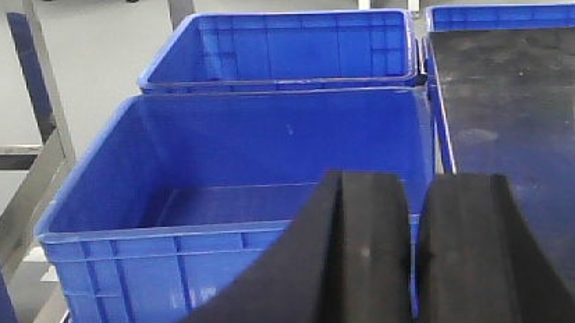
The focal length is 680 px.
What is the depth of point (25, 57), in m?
1.109
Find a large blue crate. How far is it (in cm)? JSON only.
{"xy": [190, 183], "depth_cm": 114.3}
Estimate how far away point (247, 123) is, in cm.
110.7
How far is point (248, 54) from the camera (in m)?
1.290
